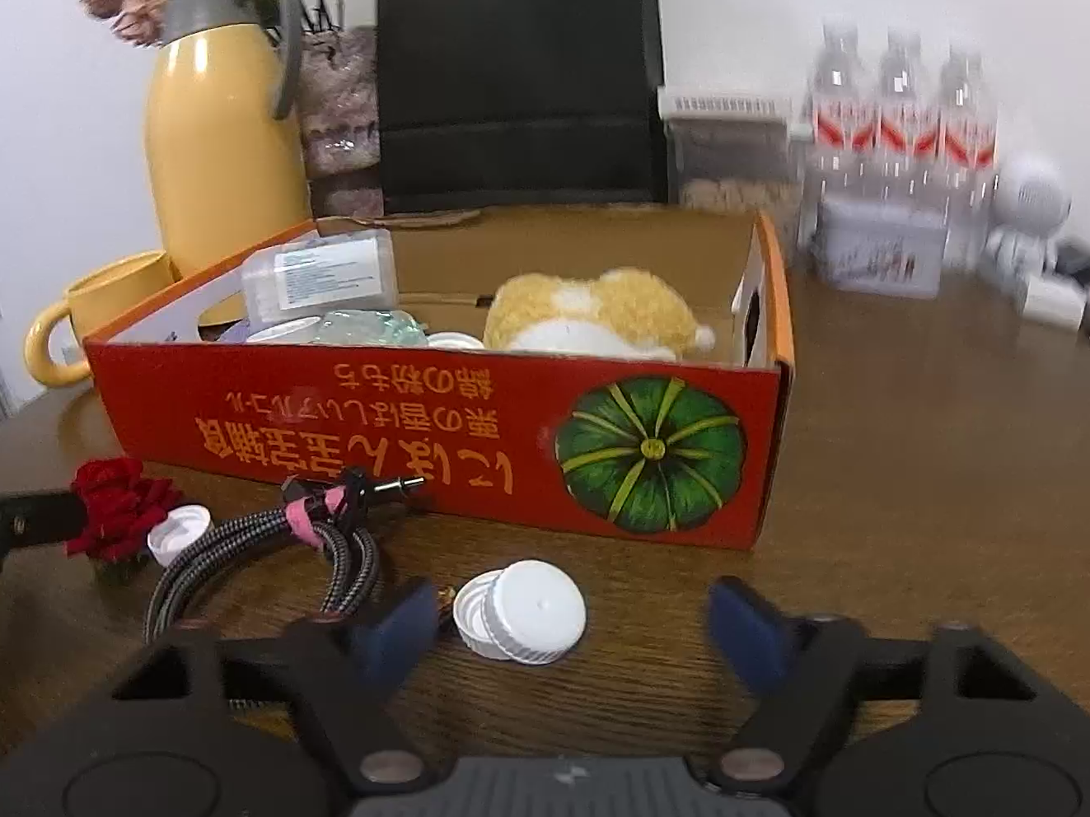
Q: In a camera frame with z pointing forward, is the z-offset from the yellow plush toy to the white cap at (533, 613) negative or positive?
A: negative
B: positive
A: A
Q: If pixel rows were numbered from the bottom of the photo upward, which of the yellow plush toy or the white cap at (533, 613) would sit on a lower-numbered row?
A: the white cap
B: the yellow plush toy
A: A
